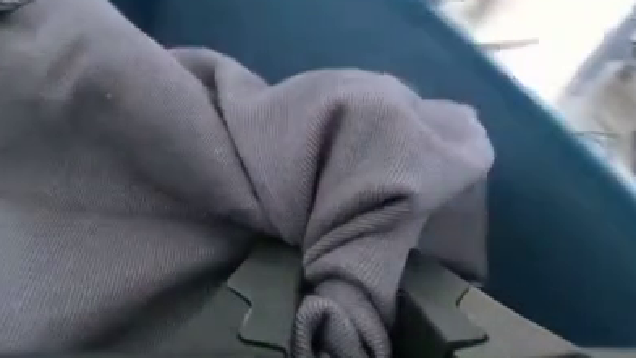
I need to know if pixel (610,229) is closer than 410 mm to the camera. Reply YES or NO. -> YES
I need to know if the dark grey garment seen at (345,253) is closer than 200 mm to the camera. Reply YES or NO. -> YES
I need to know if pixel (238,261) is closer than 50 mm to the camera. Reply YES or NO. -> NO
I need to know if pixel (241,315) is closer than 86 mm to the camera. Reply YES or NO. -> YES
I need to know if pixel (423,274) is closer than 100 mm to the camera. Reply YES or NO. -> YES
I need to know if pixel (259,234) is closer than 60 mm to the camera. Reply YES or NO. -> NO
